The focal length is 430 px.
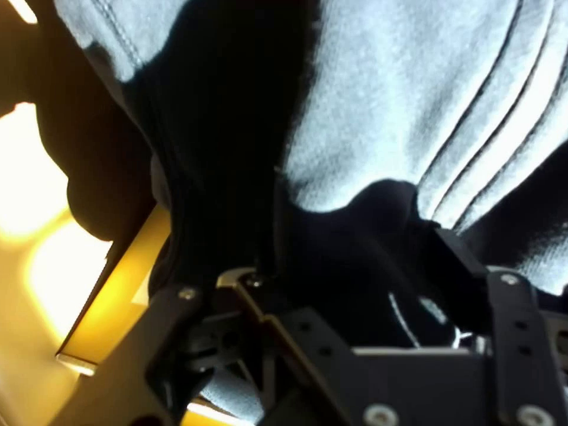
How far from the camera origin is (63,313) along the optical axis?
12.95 inches

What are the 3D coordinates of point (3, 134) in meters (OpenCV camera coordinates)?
(-0.181, -0.051, 0.277)

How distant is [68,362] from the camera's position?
1.046 feet

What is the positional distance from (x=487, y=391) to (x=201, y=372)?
0.07 metres

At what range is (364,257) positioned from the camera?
0.432ft

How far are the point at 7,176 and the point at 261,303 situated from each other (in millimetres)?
250

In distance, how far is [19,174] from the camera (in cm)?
29.0

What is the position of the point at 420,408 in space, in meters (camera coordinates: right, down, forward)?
(0.025, 0.037, 0.081)

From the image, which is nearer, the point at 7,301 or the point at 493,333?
the point at 493,333

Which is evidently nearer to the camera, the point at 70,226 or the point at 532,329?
the point at 532,329

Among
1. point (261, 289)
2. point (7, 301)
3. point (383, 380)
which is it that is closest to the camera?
point (383, 380)

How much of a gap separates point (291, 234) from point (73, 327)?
0.28 metres

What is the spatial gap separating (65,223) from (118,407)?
0.28 meters

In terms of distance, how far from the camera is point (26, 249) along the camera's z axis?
0.981 ft

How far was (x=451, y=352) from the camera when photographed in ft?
0.32

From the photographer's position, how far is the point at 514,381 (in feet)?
0.26

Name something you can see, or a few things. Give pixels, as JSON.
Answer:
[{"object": "jersey", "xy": [380, 106]}]

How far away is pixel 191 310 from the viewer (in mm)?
108
